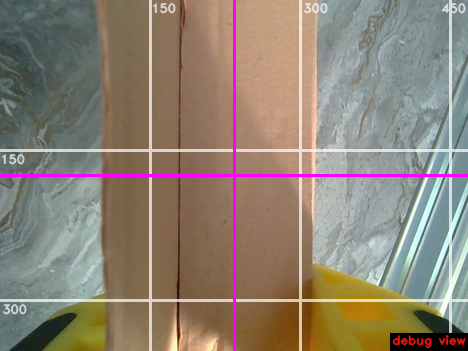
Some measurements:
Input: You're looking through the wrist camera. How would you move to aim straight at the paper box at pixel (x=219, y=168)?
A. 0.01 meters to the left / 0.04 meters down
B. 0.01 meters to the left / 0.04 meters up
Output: B
